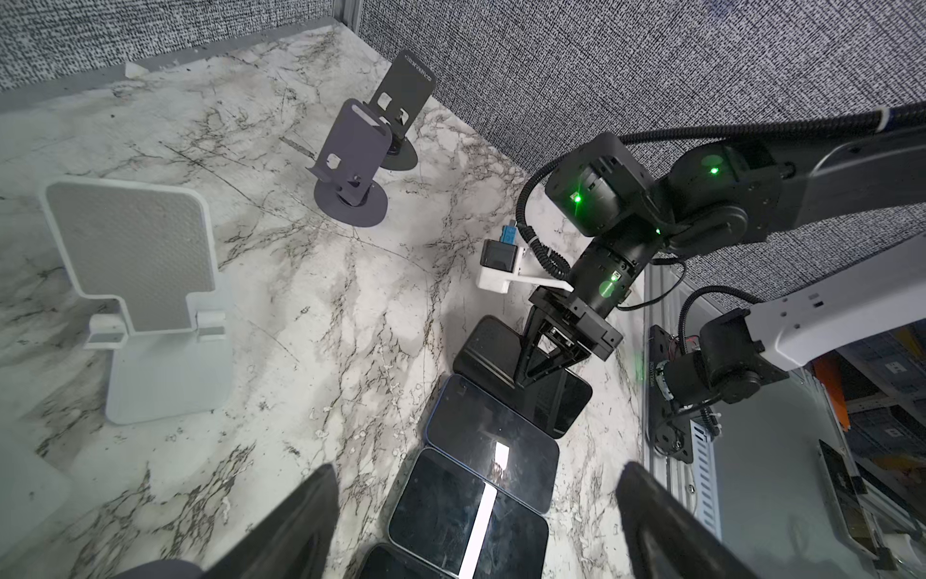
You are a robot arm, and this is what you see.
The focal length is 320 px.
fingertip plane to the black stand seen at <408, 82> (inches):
16
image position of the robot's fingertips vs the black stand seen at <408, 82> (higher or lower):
lower
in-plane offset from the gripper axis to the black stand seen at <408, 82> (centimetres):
left 8 and up 13
